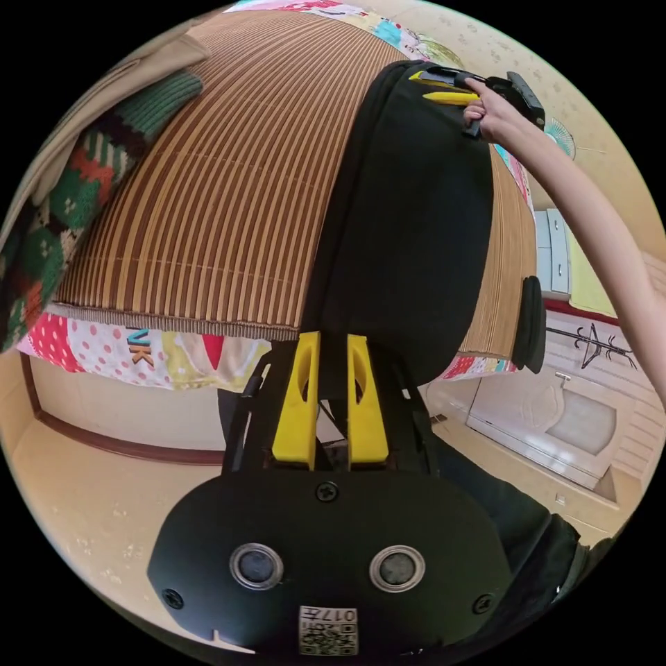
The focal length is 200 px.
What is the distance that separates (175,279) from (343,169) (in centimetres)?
20.0

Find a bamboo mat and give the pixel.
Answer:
(207,180)

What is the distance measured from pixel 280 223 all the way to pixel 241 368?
0.14m

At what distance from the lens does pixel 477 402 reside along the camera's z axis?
2.08 metres

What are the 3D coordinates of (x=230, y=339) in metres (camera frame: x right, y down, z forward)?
(-0.094, 0.000, 0.160)

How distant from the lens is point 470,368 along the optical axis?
435 millimetres

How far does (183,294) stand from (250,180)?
11.5cm

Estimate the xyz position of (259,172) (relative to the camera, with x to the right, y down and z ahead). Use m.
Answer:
(-0.070, -0.152, 0.130)

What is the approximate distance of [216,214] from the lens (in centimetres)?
12.5

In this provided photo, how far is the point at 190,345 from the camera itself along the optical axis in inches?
5.61

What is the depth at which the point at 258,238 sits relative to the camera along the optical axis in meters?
0.15

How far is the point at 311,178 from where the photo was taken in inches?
6.14

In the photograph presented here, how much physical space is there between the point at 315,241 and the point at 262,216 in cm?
5.6

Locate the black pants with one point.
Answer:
[409, 229]

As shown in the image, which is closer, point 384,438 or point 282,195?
point 384,438

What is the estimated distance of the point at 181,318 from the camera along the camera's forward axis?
12.9 centimetres

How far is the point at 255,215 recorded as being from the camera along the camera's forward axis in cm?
14.2

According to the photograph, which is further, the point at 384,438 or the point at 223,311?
the point at 223,311

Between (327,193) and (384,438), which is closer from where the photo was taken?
(384,438)
